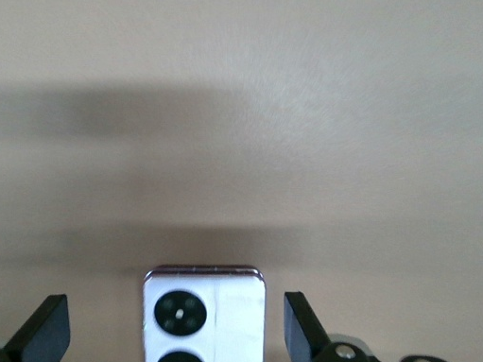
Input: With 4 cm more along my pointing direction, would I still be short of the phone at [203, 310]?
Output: Yes
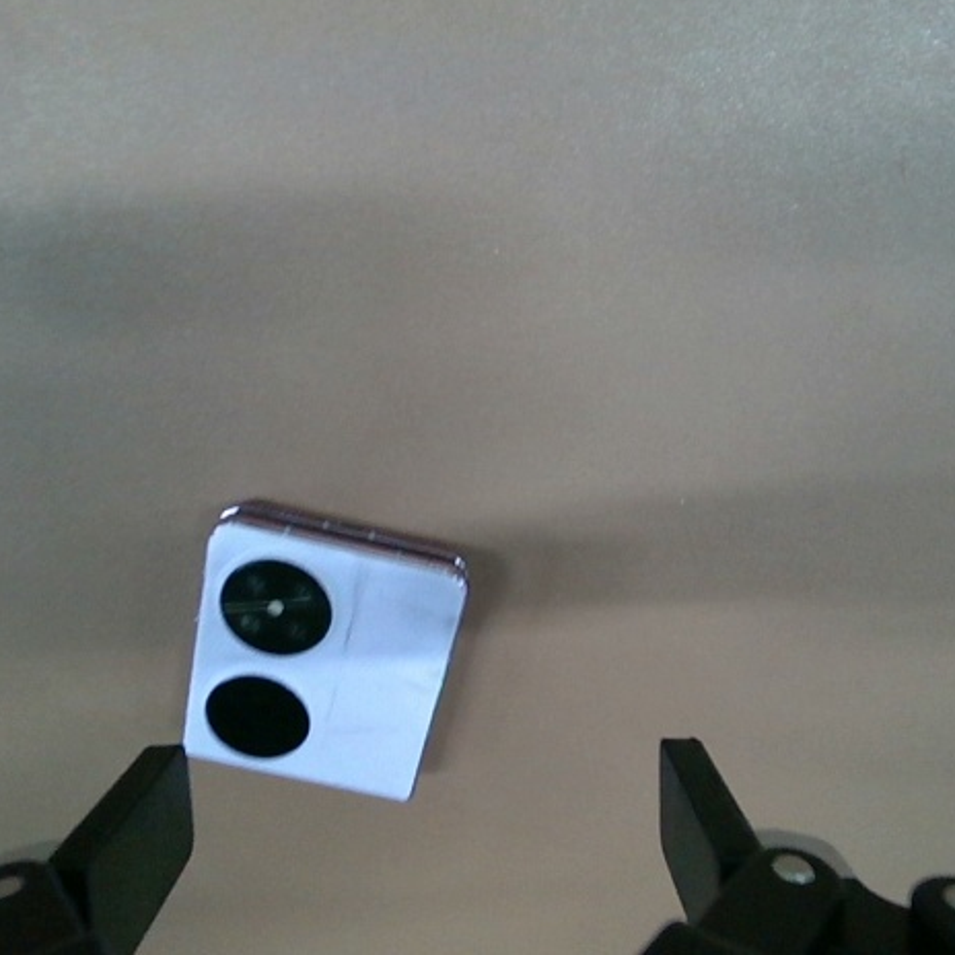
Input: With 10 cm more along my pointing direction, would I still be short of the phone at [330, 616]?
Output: No
